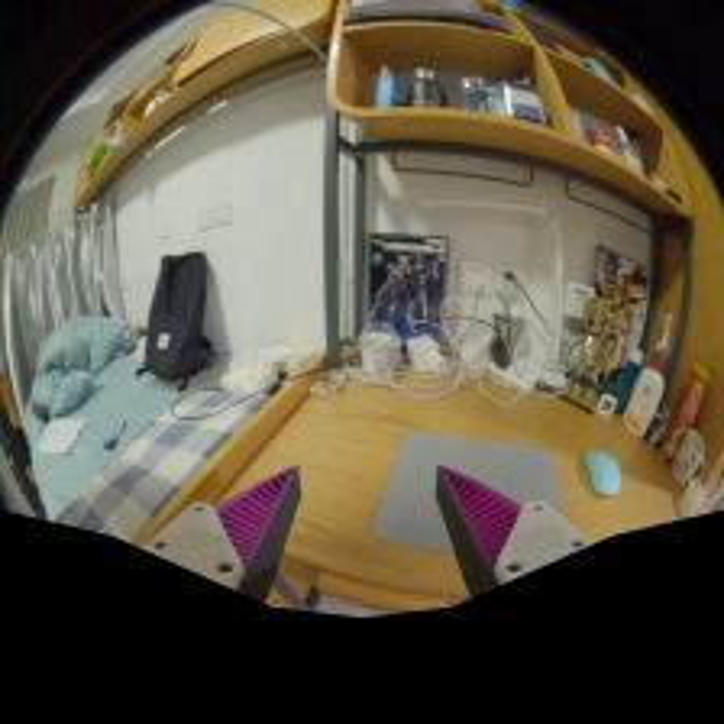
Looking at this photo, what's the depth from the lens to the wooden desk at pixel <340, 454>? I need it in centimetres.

41.7 cm.

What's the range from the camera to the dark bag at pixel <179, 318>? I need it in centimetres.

91.5 cm.

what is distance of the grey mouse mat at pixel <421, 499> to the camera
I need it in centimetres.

33.4 cm.

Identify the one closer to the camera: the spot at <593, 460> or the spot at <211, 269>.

The spot at <593, 460>.

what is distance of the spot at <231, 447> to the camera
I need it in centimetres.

36.2 cm.

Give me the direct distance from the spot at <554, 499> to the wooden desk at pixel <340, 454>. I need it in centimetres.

33.6 cm.

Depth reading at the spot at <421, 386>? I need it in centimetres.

59.3 cm.

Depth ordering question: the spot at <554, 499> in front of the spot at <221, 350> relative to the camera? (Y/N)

Y.

